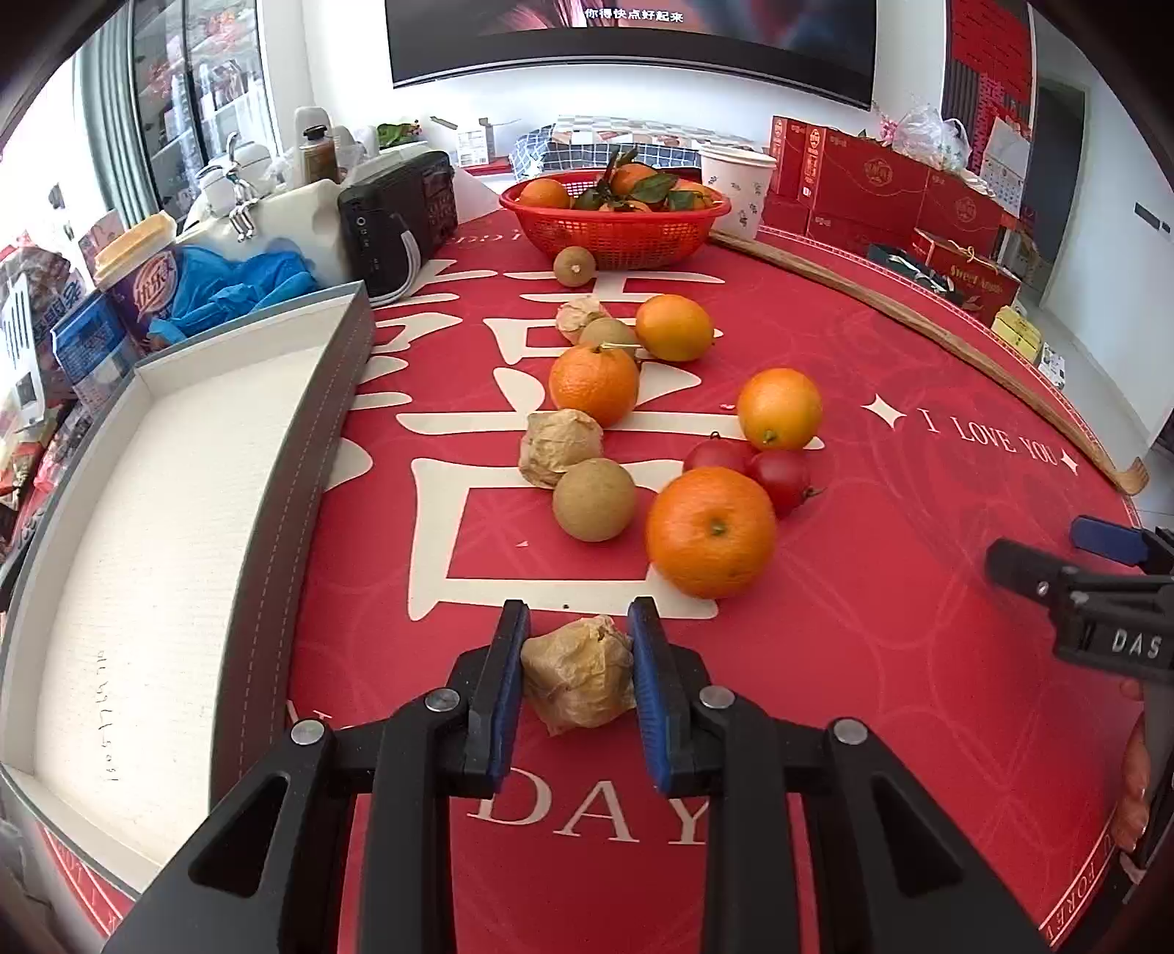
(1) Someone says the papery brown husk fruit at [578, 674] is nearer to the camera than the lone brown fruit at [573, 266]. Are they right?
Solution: yes
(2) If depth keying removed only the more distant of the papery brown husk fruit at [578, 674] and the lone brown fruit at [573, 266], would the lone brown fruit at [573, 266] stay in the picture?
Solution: no
